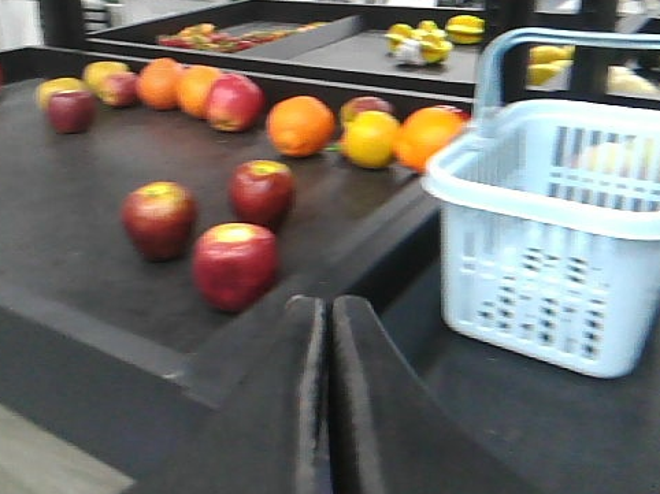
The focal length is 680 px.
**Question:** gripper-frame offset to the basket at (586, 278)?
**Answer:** right: 194 mm, then down: 175 mm, then forward: 333 mm

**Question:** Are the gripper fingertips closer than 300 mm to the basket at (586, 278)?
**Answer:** no

